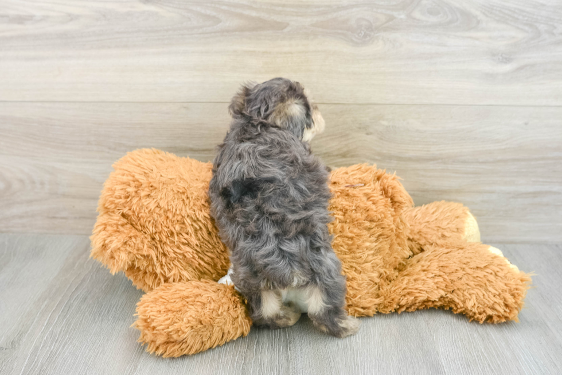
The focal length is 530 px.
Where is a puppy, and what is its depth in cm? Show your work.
Position in the image: (277, 209)
Edges: (257, 85), (296, 321)
Size in pixels = √((296 − 257)² + (321 − 85)²) = 239 px
Physical size ≈ 25.4 cm
Depth = focal length × physical size / size in pixels = 530 × 25.4 / 239 = 56.3 cm
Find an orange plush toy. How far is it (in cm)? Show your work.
Position in the image: (359, 228)
Edges: (91, 239), (528, 277)
Size in pixels = √((528 − 91)² + (277 − 239)²) = 439 px
Physical size ≈ 50.1 cm
Depth = focal length × physical size / size in pixels = 530 × 50.1 / 439 = 60.5 cm
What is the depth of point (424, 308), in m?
0.62
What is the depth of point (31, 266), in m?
0.72
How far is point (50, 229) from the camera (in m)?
0.80
